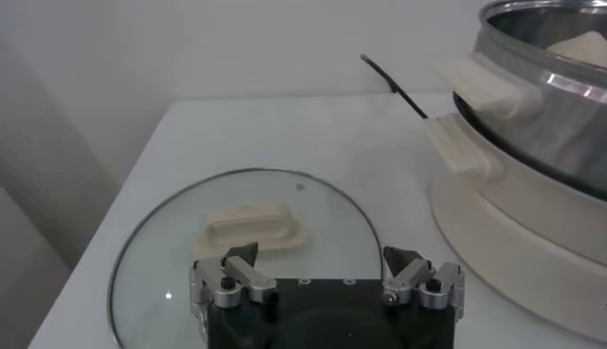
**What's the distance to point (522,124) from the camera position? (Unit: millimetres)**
225mm

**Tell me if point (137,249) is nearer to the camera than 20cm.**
No

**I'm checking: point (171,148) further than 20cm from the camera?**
Yes

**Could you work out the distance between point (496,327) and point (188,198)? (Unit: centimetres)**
36.0cm

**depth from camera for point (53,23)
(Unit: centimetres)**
51.3cm

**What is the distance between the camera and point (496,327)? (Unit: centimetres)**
28.1cm

